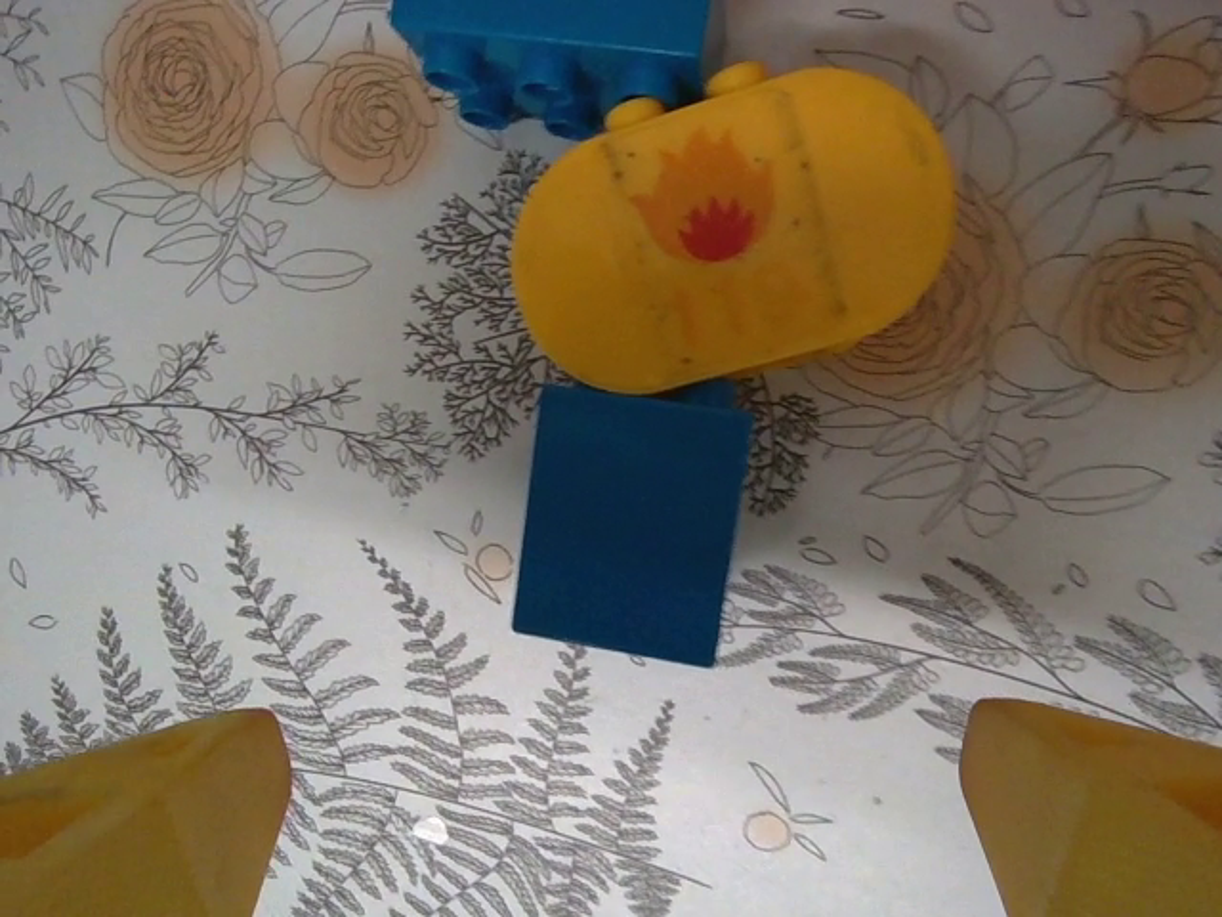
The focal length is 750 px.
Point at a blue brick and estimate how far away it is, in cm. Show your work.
Position in the image: (558, 62)
Edge pixels: (424, 69), (709, 69)
Span in pixels = 709 − 424 = 285 px
True span ≈ 4.4 cm
Depth = focal length × true span ÷ span in pixels = 750 × 4.4 ÷ 285 = 11.6 cm
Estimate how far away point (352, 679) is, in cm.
15.3
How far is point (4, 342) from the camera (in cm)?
16.2
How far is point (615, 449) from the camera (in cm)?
11.0
